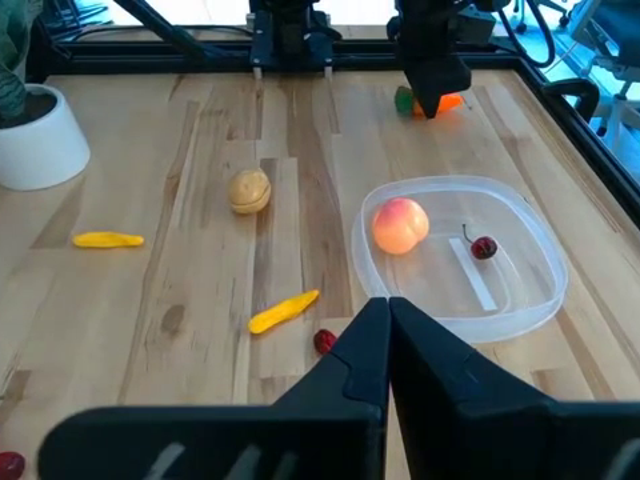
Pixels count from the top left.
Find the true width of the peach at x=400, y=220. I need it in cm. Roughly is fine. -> 5 centimeters
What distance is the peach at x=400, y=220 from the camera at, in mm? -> 405 millimeters
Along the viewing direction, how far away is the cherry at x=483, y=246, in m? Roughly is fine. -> 0.41 meters
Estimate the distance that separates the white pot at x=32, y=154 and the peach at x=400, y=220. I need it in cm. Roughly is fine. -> 37 centimeters
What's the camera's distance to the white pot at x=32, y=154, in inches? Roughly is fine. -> 17 inches
